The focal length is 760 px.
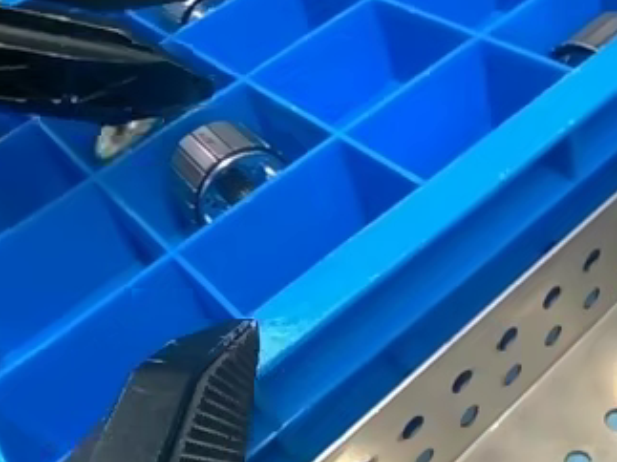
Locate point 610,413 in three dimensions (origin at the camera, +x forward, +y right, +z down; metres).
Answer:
(0.180, 0.074, 0.045)

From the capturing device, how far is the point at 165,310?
0.651ft

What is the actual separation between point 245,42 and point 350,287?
177 mm

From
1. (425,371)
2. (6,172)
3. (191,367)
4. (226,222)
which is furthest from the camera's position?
(6,172)

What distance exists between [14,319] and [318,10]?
16.4 centimetres

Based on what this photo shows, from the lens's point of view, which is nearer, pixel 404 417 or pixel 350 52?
pixel 404 417

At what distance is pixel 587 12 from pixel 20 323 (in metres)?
0.213

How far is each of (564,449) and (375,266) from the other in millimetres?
68

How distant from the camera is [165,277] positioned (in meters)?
0.195

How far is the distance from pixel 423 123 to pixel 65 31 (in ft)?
0.348

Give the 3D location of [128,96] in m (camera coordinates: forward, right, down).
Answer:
(0.219, -0.051, -0.038)

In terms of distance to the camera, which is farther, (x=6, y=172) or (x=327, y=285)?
(x=6, y=172)

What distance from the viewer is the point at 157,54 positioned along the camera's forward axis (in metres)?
0.216

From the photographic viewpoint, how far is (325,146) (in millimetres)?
213

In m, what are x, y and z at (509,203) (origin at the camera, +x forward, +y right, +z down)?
(0.181, 0.049, -0.007)

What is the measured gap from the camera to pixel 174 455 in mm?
71

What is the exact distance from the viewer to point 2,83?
0.664 feet

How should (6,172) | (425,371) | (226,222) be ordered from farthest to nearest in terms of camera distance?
(6,172), (226,222), (425,371)

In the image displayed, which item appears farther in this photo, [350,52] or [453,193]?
[350,52]

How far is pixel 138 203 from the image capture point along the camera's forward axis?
0.779 ft

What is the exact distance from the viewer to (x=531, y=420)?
0.602ft

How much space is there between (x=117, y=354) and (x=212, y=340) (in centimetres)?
10.9

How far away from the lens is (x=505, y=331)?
0.553 ft
